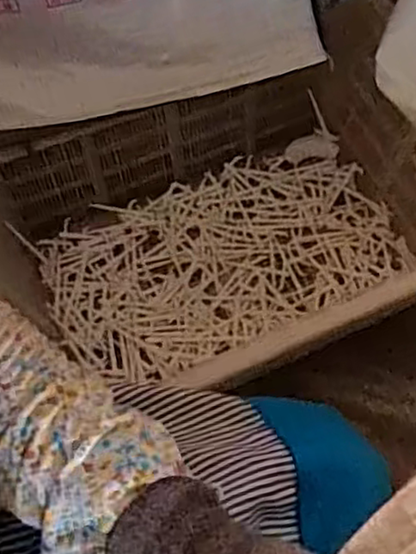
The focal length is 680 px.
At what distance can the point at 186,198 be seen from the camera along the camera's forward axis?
1.05 metres

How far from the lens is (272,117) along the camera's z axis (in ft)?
3.31

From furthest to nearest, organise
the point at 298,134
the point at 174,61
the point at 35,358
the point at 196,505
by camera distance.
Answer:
the point at 298,134
the point at 174,61
the point at 35,358
the point at 196,505

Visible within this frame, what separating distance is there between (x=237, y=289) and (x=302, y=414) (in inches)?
17.35

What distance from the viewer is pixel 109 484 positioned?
0.33 metres

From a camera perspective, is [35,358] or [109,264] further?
[109,264]

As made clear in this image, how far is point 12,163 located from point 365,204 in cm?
52.3

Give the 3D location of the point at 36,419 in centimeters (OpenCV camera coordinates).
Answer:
(-8.8, 7.2, 35.4)

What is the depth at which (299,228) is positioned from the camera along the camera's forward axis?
3.438 ft

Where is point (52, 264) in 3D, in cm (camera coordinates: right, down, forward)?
(-23.4, -2.0, 102.0)

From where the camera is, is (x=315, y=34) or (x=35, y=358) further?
(x=315, y=34)

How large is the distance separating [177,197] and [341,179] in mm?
260

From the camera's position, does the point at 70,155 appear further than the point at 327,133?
No

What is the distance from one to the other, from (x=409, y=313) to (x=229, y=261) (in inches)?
10.63

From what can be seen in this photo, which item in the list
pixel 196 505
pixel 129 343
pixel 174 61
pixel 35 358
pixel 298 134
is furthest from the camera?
pixel 298 134

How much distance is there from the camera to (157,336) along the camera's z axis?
97.3 cm

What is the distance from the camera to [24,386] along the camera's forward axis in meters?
0.36

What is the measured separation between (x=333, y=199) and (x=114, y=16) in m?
0.43

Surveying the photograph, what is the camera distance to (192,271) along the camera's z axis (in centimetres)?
101.9

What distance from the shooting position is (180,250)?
40.52 inches

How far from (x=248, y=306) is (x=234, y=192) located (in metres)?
0.19

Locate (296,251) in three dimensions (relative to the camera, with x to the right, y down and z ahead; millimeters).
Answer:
(134, -41, 1033)

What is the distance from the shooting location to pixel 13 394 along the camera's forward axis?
36.3 cm
